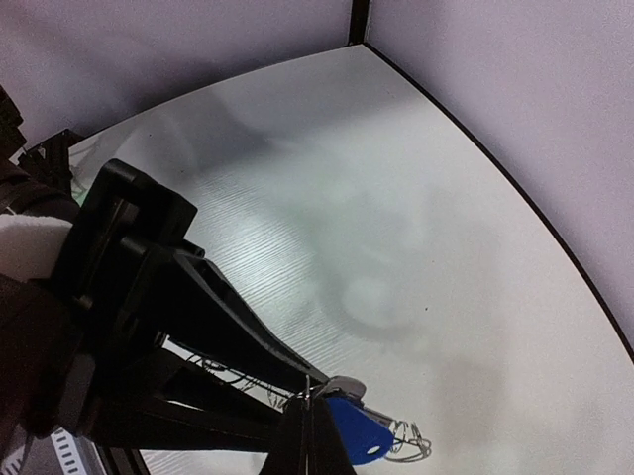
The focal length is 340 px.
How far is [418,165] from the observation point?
53.5 cm

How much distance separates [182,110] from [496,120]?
0.588 m

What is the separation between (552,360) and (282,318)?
392 mm

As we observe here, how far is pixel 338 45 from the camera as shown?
0.767 meters

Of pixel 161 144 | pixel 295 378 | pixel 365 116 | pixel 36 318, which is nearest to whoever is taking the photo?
pixel 36 318

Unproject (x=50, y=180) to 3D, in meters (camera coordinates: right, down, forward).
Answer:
(-0.487, -0.109, 0.506)

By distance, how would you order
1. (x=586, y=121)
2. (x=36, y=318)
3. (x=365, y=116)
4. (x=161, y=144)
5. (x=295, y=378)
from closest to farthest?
(x=36, y=318)
(x=295, y=378)
(x=586, y=121)
(x=161, y=144)
(x=365, y=116)

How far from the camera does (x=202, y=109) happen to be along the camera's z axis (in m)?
0.591

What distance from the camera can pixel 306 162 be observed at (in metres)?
0.530

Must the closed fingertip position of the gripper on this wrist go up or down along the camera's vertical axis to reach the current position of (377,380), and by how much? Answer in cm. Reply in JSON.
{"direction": "down", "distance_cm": 11.7}

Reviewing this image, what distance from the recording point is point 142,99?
613mm

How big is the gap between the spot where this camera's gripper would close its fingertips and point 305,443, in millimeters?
24

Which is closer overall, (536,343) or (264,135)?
(536,343)

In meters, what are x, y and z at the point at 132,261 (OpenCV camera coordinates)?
(-0.049, 0.006, 0.085)

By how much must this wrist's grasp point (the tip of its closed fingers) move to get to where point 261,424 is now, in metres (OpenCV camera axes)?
(-0.016, 0.008, 0.004)

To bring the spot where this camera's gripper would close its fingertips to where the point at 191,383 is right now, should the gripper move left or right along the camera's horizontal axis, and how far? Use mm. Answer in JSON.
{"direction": "left", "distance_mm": 36}

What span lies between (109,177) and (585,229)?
2.056 ft

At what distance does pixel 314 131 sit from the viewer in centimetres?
56.4

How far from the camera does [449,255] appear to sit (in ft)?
1.499

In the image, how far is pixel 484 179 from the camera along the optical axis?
52.8cm

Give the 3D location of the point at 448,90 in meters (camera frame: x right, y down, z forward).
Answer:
(0.283, -0.299, 0.602)

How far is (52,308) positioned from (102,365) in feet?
0.074

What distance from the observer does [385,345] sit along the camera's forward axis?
396mm

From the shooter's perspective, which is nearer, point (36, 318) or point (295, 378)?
point (36, 318)

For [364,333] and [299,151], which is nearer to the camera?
[364,333]

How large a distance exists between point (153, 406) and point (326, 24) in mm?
839

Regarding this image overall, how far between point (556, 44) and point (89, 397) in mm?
602
